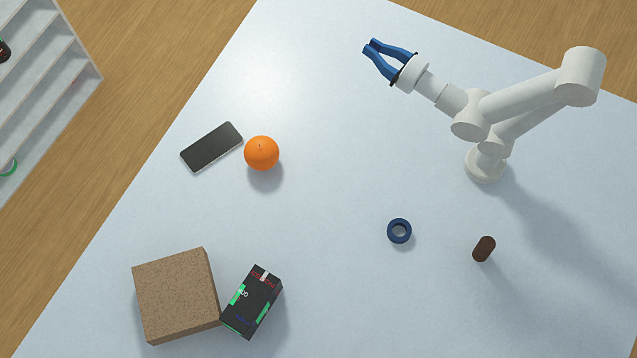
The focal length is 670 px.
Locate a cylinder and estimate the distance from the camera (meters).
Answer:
(483,248), 1.359 meters

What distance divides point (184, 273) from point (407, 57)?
0.622m

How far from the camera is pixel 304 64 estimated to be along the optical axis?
5.352 ft

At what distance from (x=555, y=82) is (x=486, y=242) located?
1.275ft

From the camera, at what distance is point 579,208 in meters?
1.471

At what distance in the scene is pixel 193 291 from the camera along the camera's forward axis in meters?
1.367

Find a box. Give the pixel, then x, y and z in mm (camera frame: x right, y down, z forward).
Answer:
(252, 302), at (-132, 244, 1335)

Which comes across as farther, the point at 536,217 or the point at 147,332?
the point at 536,217

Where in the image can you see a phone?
[211, 147]

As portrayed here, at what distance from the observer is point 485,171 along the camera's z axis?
1473 millimetres

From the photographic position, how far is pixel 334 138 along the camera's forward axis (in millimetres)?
1553

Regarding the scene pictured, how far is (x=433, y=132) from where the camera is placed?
155.2cm

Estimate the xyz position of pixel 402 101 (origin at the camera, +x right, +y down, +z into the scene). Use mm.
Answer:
(197, -183, 1585)

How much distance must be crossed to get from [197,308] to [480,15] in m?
1.915

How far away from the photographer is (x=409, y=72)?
1.211m

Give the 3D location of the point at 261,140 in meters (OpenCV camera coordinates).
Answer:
(-0.124, -0.083, 1.476)

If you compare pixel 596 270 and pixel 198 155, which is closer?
pixel 596 270

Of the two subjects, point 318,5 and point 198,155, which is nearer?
point 198,155

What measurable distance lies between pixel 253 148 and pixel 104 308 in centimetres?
46.1

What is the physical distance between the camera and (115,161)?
8.378ft
